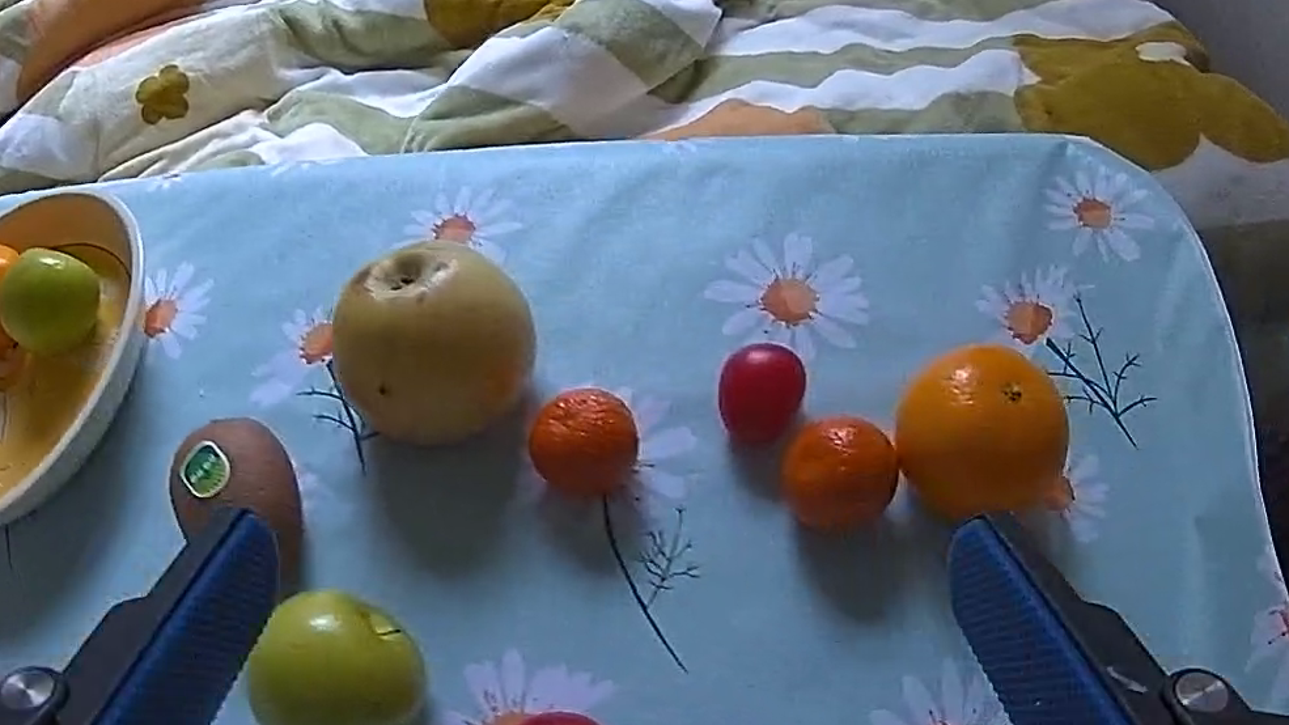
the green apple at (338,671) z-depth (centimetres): 19.4
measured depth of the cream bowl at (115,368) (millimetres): 285
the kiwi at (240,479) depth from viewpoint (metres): 0.250
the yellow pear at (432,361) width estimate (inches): 2.7
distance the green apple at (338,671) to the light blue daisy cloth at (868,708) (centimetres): 15.7
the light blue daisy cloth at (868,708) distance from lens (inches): 8.4
